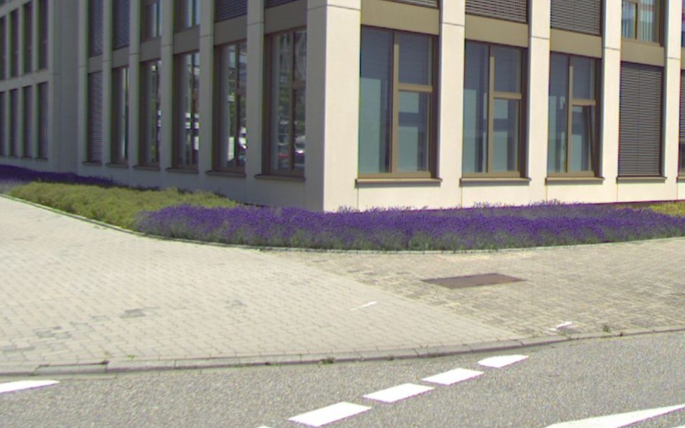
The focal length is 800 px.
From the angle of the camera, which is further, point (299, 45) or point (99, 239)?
point (299, 45)

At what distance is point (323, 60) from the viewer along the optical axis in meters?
15.4

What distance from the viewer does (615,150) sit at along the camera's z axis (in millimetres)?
20006

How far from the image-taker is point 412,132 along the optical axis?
17.2m

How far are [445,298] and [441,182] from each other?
8.34m

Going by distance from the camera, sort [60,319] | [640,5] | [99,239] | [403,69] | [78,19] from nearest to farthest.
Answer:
1. [60,319]
2. [99,239]
3. [403,69]
4. [640,5]
5. [78,19]

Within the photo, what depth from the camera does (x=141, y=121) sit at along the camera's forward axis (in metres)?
24.8

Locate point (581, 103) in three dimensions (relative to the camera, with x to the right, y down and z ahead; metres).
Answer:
(6.11, -2.70, 19.84)

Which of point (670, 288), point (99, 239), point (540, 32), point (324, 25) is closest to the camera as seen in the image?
point (670, 288)

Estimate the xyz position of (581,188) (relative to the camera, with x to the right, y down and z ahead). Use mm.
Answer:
(5948, -592, 19440)

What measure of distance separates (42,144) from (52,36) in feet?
14.8

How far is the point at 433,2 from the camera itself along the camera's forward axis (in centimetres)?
1685

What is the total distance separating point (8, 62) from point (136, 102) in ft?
59.5

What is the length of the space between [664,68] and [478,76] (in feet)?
21.6

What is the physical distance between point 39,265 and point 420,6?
9206 mm

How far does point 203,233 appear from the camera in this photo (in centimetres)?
1276

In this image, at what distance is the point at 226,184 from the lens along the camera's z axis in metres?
19.3

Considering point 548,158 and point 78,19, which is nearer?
point 548,158

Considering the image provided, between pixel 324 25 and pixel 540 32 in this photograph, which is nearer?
pixel 324 25

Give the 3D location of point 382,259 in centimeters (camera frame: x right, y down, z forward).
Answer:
(58, 61, 1149)

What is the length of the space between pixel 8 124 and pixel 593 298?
1431 inches

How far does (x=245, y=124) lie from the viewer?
60.0 feet

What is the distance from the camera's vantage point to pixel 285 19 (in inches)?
664
